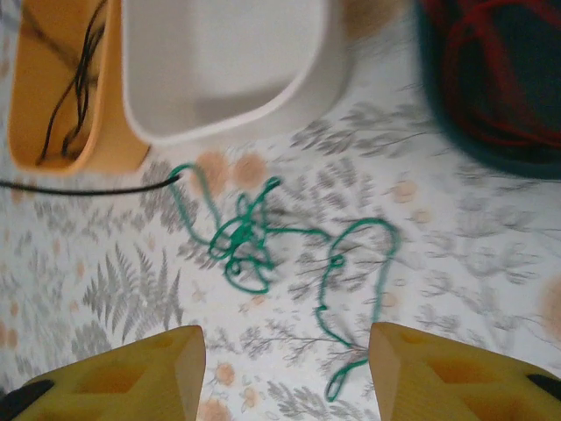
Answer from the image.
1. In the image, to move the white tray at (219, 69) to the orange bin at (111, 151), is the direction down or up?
Down
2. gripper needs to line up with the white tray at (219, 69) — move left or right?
Left
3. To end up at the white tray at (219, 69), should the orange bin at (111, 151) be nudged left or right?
Right
